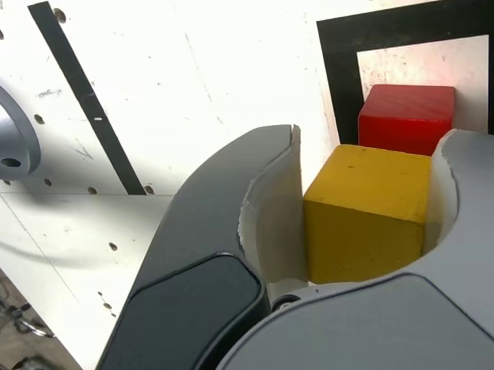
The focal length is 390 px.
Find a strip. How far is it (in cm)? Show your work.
Position in the image: (42, 15)
Edge pixels: (36, 3), (139, 194)
Apparent size = √((139 - 36)² + (194 - 3)²) = 217 px
Actual size ≈ 14.9 cm
Distance = focal length × actual size / apparent size = 390 × 14.9 / 217 = 26.8 cm
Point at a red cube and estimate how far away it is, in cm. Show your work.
Position in the image: (407, 119)
Edge pixels: (360, 112), (451, 122)
Apparent size = √((451 - 360)² + (122 - 112)²) = 92 px
Actual size ≈ 3.9 cm
Distance = focal length × actual size / apparent size = 390 × 3.9 / 92 = 16.5 cm
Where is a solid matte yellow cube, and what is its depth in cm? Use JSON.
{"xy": [358, 240], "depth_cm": 12.1}
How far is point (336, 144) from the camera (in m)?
0.233
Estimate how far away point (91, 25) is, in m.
0.243
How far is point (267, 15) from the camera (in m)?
0.204
